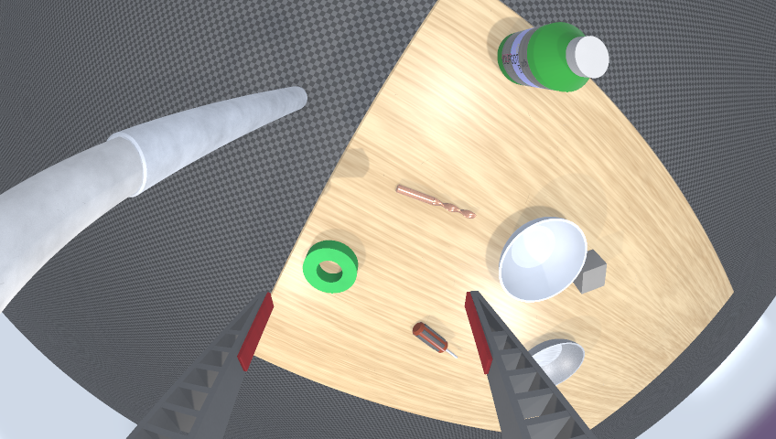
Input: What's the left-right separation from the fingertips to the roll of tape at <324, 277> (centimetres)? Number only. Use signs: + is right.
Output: -6.9
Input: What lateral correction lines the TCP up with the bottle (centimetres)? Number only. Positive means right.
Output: +12.9
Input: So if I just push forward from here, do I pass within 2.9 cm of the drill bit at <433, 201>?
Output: no
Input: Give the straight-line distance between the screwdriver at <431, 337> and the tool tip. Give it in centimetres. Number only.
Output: 32.4
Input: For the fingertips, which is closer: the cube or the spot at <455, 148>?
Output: spot at <455, 148>
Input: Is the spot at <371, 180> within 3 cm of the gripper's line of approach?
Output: yes
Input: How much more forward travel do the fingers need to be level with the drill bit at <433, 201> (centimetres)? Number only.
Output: 21.6
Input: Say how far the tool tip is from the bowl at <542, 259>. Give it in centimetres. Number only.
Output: 32.9
